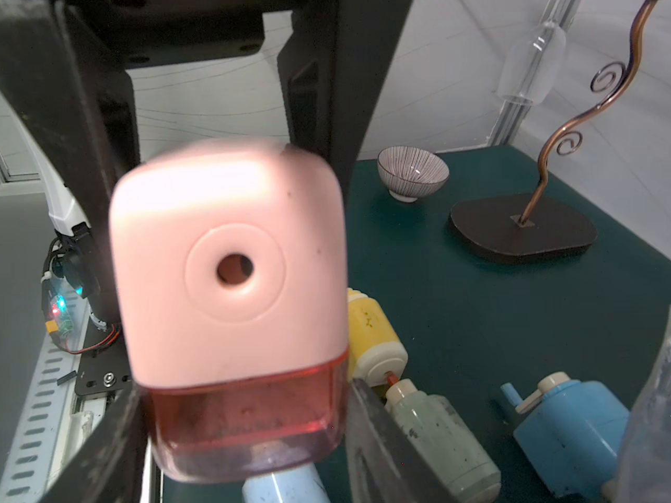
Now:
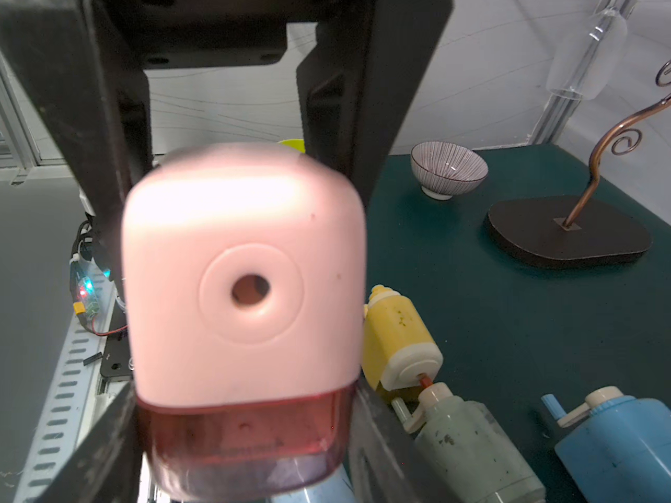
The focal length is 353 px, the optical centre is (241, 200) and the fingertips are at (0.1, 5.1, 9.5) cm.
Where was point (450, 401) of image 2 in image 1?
[415, 397]
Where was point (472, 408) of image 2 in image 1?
[434, 402]
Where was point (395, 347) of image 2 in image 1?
[363, 348]
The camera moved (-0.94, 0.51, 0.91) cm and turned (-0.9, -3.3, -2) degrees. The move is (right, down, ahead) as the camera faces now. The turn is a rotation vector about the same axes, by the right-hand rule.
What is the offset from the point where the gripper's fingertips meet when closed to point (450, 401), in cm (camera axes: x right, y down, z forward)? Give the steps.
In image 1: (415, 397)
Lens distortion: small
With the camera's turn undone = (415, 397) rotated by (0.9, 3.3, 2) degrees = (432, 402)
Shift in x = 432 - 450 = -18 px
Pixels from centre = 432 - 241 = 191 px
Depth = (focal length × move right - pixels from centre × move ahead) / shift = (353 × (-0.94) - 191 × 0.91) / (-18) = (-331.82 - 173.81) / (-18) = -505.63 / (-18) = 28.1 cm
Right of the camera ≈ 16.6 cm
Down from the camera ≈ 15.0 cm
From the fingertips = (right, down, depth) - fingertips = (16.6, 15.0, 28.1) - (0.1, 5.1, 9.5) = (16.5, 9.9, 18.6) cm
Would the fingertips close on that exact spot? no
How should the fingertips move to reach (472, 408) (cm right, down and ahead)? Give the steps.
In image 1: (434, 402)
Lens distortion: small
With the camera's turn undone = (434, 402) rotated by (0.9, 3.3, 2) degrees = (452, 408)
Shift in x = 452 - 472 = -20 px
Pixels from centre = 452 - 241 = 211 px
Depth = (focal length × move right - pixels from centre × move ahead) / shift = (353 × (-0.94) - 211 × 0.91) / (-20) = (-331.82 - 192.01) / (-20) = -523.83 / (-20) = 26.2 cm
Right of the camera ≈ 17.1 cm
Down from the camera ≈ 14.5 cm
From the fingertips = (right, down, depth) - fingertips = (17.1, 14.5, 26.2) - (0.1, 5.1, 9.5) = (17.0, 9.4, 16.7) cm
Would the fingertips close on that exact spot? no
